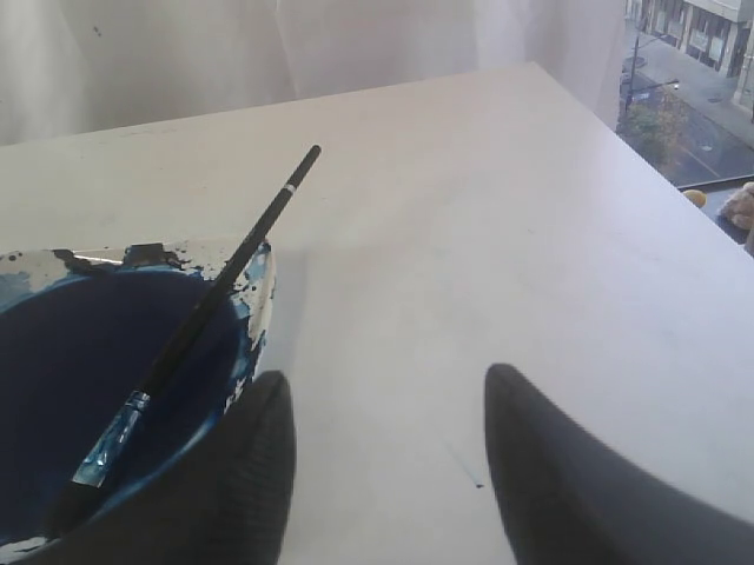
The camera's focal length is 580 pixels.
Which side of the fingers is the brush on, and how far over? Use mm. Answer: left by 141
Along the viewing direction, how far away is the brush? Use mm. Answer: 284
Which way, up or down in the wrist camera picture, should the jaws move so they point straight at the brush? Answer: down
